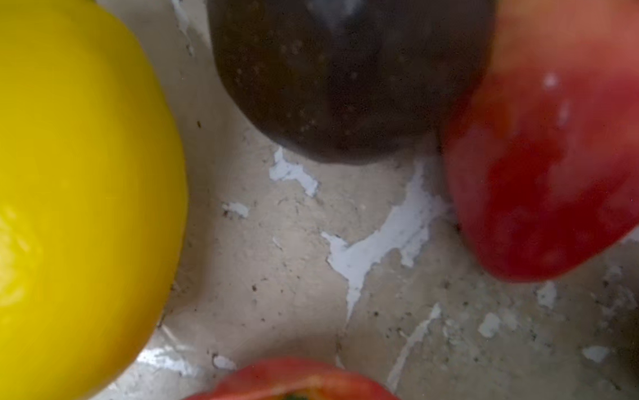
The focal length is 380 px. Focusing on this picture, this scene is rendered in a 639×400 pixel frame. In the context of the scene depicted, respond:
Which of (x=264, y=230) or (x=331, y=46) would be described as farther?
(x=264, y=230)

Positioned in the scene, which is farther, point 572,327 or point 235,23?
point 572,327

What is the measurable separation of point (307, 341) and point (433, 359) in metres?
0.042

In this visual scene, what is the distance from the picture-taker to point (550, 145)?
8.8 centimetres

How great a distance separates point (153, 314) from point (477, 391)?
4.23 inches

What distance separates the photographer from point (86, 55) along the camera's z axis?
6.5cm

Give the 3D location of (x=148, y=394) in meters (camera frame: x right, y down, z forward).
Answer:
(-0.053, 0.056, 0.109)

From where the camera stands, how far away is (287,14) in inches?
2.73

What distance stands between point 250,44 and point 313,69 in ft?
0.046

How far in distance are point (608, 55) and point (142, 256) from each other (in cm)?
9.8

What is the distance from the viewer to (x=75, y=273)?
5.9cm

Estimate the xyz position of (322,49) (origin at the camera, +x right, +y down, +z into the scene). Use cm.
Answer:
(0.0, -2.4, 7.0)

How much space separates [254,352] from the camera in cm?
11.5

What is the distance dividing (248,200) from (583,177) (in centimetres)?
8.4

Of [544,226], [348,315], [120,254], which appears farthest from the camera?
[348,315]

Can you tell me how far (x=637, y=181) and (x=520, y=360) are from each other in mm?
67

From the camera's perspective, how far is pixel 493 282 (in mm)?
130

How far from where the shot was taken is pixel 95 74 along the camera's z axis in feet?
0.214

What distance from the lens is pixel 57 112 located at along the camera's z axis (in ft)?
0.195

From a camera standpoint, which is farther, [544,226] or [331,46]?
[544,226]

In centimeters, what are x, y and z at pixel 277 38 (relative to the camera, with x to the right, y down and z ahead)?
(-0.8, -2.7, 7.2)

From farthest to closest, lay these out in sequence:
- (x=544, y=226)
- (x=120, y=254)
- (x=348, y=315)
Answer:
(x=348, y=315)
(x=544, y=226)
(x=120, y=254)

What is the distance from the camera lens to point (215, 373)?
113 millimetres
